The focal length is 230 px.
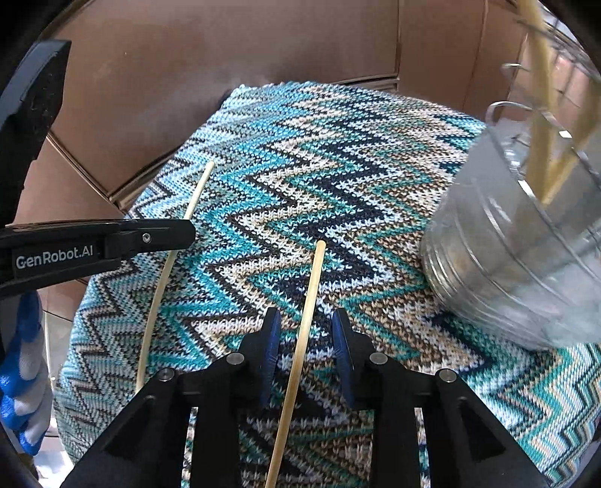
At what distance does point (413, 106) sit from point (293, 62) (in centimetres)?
19.2

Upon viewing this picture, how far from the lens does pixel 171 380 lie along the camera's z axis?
0.204 feet

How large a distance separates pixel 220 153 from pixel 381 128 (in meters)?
0.15

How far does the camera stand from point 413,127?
17.4 cm

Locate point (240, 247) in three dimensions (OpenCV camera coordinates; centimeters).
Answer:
(-4.3, -0.6, 14.9)

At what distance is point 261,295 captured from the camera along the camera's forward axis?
0.13m

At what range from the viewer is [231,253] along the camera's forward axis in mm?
148

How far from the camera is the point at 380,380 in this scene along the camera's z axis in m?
0.07

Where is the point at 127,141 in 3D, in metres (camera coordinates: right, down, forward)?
(-0.259, -0.166, 0.231)

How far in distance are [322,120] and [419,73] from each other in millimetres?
354

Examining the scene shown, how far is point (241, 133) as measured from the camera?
20.6 cm

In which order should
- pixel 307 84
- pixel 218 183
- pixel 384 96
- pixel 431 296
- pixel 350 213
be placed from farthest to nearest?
pixel 307 84 > pixel 384 96 > pixel 218 183 > pixel 350 213 > pixel 431 296

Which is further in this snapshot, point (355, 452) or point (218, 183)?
point (218, 183)

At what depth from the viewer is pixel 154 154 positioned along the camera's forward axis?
27.6cm

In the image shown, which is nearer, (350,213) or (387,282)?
(387,282)

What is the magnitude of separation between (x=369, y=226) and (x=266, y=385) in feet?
0.36

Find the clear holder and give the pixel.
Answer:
[503, 270]

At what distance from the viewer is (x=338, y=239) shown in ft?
0.46
